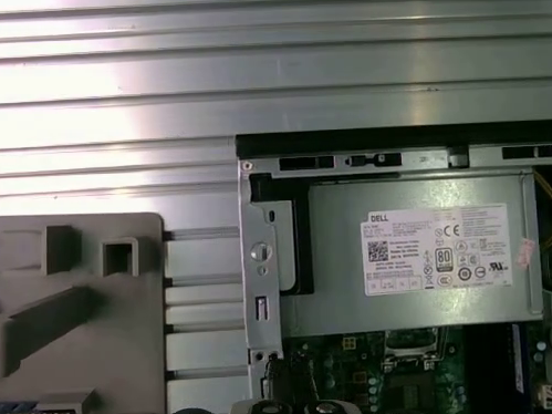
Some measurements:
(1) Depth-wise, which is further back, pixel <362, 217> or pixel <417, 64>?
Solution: pixel <417, 64>
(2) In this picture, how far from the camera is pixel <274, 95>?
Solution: 0.385 m
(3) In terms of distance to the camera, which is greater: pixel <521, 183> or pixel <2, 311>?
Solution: pixel <2, 311>
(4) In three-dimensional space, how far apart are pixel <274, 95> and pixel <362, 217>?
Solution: 0.196 m
